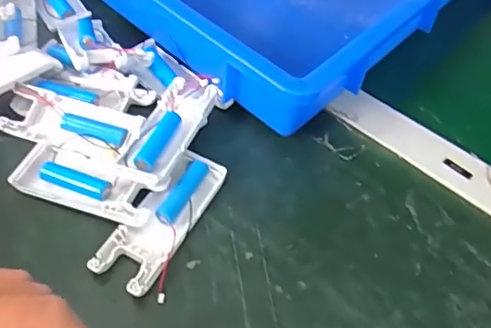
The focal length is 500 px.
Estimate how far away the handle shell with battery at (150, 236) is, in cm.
33.8
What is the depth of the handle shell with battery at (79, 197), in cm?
34.6
